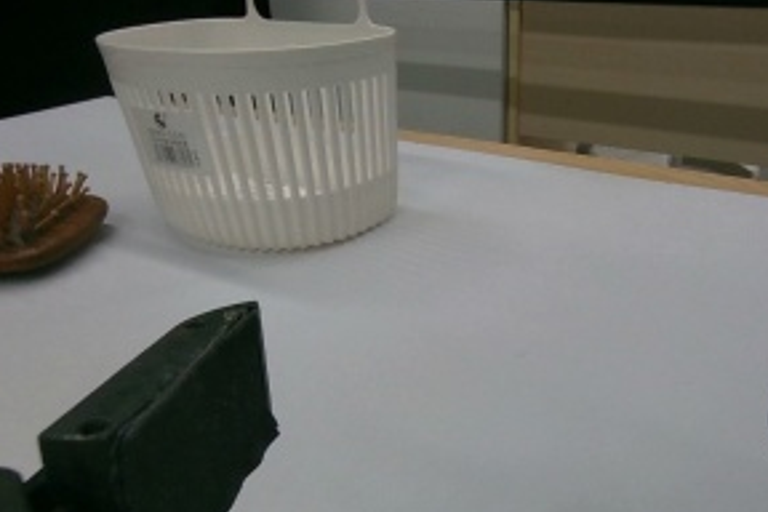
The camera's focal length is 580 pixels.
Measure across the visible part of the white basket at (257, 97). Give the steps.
Real size: about 13.7 cm
Opposite edges: (143, 161), (393, 69)
Size in pixels = sqrt((393 - 143)^2 + (161 - 69)^2) = 266 px
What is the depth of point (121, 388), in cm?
6.9
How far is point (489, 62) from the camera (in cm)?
146.0
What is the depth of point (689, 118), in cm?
133.8
